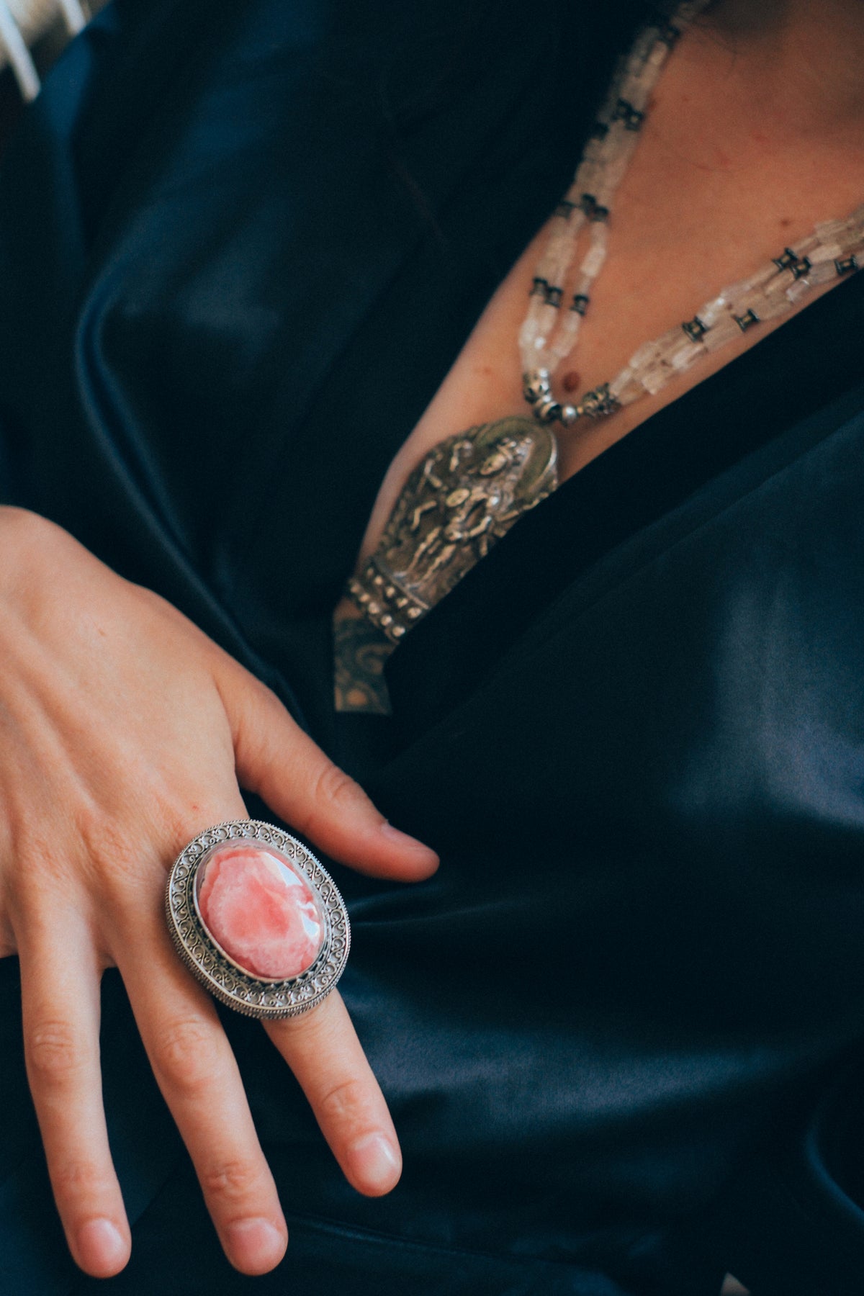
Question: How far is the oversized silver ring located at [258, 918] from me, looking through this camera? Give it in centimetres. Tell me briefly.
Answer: 20.5 centimetres or so.

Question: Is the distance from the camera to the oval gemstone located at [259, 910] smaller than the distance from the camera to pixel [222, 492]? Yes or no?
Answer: yes

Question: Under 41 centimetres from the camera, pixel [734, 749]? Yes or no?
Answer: yes

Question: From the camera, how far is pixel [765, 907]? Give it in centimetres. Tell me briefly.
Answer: Around 21.1 centimetres.

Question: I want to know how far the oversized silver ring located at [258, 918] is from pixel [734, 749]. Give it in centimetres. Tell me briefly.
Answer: Best guess: 9.8 centimetres.

